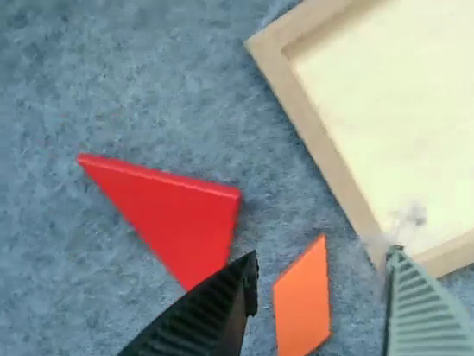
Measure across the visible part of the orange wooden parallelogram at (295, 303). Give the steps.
Actual span ≈ 2.6 cm
Edge pixels: (273, 305), (330, 302)
Span in pixels = √((330 − 273)² + (305 − 302)²) = 57 px
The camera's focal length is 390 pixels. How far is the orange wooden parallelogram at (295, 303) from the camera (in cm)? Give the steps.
Depth = focal length × actual span ÷ span in pixels = 390 × 2.6 ÷ 57 = 17.8 cm
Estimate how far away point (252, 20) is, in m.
0.149
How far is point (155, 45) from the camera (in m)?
0.155
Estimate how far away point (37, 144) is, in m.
0.172
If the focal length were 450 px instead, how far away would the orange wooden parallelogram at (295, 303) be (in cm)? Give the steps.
Depth = focal length × actual span ÷ span in pixels = 450 × 2.6 ÷ 57 = 20.5 cm
